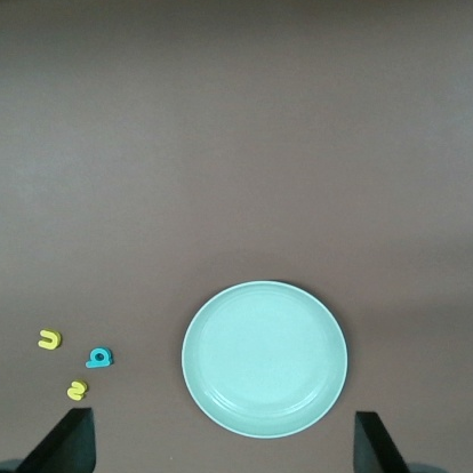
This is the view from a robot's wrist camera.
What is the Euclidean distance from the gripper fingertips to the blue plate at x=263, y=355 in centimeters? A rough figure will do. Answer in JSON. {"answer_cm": 39}
